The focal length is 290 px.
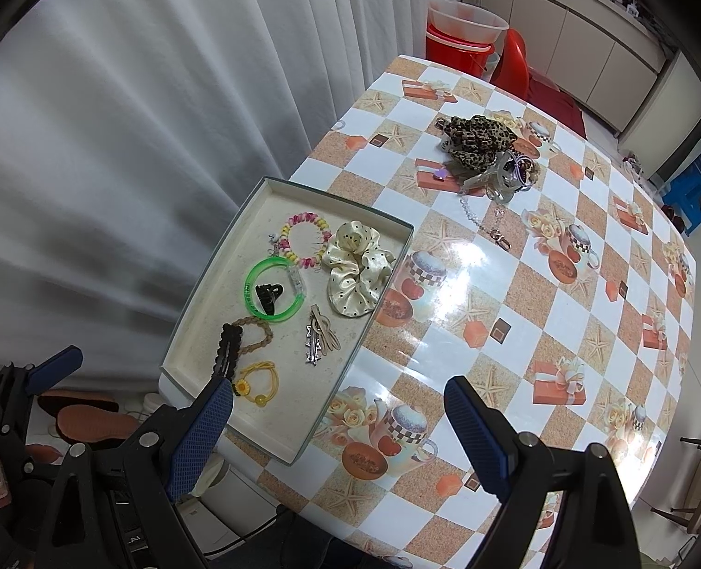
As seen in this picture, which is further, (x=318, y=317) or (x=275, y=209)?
(x=275, y=209)

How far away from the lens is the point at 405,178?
1.204ft

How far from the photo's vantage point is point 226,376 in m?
0.299

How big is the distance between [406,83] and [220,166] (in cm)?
41.9

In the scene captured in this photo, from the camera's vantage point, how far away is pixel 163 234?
0.521 metres

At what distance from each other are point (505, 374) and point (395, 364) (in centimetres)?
13.2

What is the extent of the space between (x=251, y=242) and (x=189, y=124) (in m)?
0.305

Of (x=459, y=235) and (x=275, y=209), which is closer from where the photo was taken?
(x=459, y=235)

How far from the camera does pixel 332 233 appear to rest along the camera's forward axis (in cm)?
34.9

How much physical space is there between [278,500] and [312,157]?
47.5 cm

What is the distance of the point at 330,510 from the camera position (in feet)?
0.836

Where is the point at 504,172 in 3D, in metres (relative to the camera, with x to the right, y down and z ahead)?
(0.207, -0.153, 0.322)

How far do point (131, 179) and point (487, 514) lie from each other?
0.759m

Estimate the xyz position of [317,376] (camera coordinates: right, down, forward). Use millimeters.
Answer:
(-36, 101, 303)

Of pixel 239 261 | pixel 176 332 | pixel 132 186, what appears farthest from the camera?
pixel 132 186

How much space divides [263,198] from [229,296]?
0.144m

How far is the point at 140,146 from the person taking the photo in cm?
34.7

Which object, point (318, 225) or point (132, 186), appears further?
point (132, 186)

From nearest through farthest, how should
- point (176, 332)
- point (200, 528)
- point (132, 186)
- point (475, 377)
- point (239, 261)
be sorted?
point (475, 377) < point (176, 332) < point (239, 261) < point (132, 186) < point (200, 528)

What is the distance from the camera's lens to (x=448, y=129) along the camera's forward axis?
0.335 m

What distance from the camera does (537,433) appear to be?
256 millimetres

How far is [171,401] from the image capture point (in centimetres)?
31.8

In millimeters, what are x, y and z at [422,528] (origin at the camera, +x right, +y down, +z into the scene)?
(90, 284, 235)
